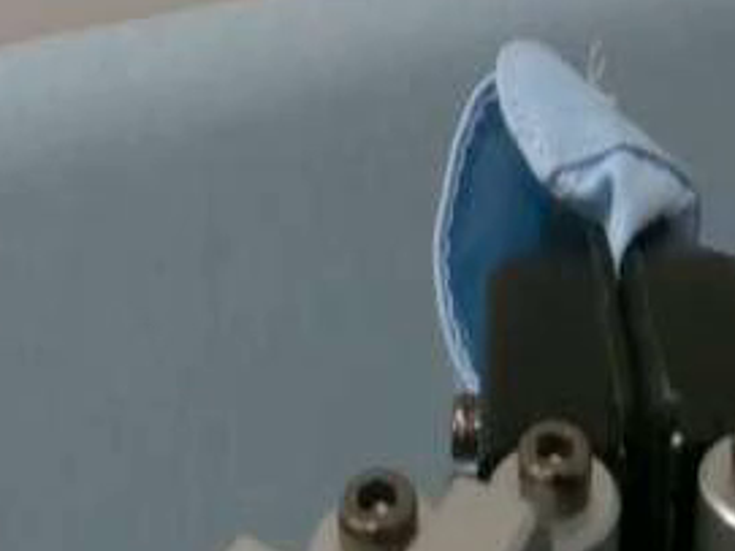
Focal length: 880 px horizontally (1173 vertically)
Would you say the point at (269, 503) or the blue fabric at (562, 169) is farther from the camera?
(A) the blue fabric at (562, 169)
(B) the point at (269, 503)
B
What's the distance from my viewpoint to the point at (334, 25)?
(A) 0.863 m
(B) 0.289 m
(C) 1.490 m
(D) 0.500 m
D
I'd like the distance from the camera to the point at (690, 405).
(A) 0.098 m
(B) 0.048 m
A
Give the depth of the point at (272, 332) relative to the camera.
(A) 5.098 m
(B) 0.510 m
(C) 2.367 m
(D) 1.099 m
B
